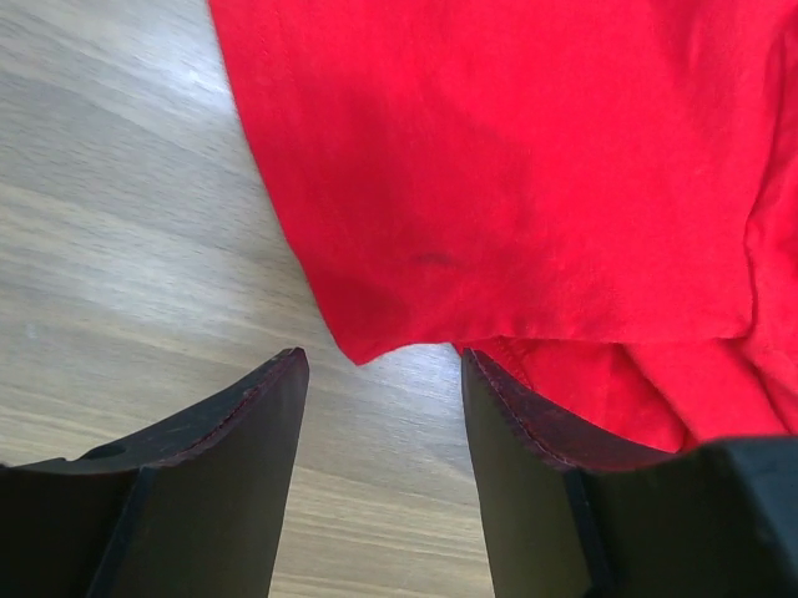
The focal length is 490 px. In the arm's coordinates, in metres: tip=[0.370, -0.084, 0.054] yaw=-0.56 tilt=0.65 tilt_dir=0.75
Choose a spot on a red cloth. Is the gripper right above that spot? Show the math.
Red cloth: pixel (550, 186)
Where the gripper would land: (368, 325)
Error right in the image ~ 0.063 m
Error up in the image ~ 0.050 m
Image right, in the arm's axes = (cos(yaw), sin(yaw)) = (cos(-0.56), sin(-0.56)) = (0.847, -0.531)
Image up, in the arm's axes = (-sin(yaw), cos(yaw)) = (0.531, 0.847)
Move = error right * image right + error up * image up = 0.063 * (0.847, -0.531) + 0.050 * (0.531, 0.847) = (0.080, 0.009) m
New position = tip + move = (0.370, -0.084) + (0.080, 0.009) = (0.450, -0.075) m
Distance to move = sqrt(0.080**2 + 0.009**2) = 0.081 m
Lined up (within 0.02 m)? 0.081 >= 0.02, so no
